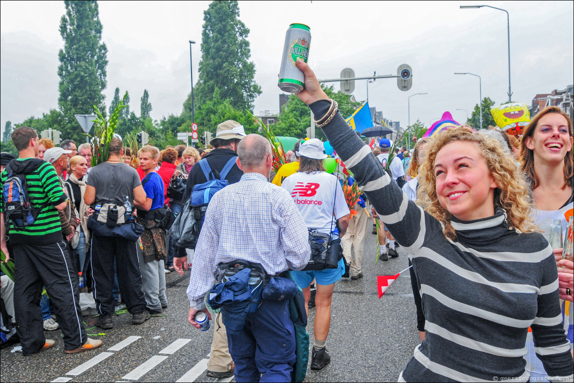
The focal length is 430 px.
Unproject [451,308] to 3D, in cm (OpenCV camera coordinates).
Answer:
(58, 41, 153)

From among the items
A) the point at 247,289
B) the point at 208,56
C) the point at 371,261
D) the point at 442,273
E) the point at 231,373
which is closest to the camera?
the point at 442,273

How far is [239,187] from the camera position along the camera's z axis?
2.91 m

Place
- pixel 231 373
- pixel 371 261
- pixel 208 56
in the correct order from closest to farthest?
pixel 231 373, pixel 371 261, pixel 208 56

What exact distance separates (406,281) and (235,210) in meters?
4.48

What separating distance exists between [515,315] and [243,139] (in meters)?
2.05

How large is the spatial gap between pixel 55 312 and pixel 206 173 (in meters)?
2.08

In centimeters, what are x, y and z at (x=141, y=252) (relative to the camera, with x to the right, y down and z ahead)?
(-184, 78, 546)

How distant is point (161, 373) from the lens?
12.4 feet

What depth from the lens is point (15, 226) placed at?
13.6 ft

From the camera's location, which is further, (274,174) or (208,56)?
(208,56)

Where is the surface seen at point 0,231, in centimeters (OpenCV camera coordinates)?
(-285, 40, 430)

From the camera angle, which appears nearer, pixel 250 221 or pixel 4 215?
pixel 250 221

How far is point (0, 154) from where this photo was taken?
5.11 meters

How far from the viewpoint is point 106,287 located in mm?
4973

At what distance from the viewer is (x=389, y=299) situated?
5.68 metres

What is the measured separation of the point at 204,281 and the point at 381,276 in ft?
3.94

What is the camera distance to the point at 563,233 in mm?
2336

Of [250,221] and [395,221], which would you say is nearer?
[395,221]

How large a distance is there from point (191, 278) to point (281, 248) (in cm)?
65

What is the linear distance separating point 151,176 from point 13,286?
74.8 inches

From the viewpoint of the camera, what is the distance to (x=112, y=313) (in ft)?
16.4

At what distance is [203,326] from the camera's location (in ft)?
9.80
